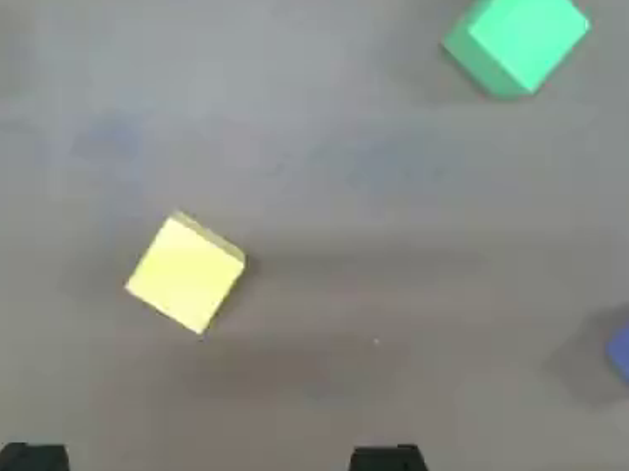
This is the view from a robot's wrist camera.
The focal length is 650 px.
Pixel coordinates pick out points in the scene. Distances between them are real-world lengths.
From the spot at x=418, y=41 to the spot at x=358, y=86 it is 2.2 in.
The camera sees the spot at x=418, y=41 at a depth of 19.7 in.
The distance from the camera to the spot at x=151, y=163 is 19.2 in.
The segment joining the spot at x=374, y=367 and the spot at x=547, y=334 has a length of 5.6 in.
The spot at x=379, y=377 appears at a camera distance of 20.8 in.
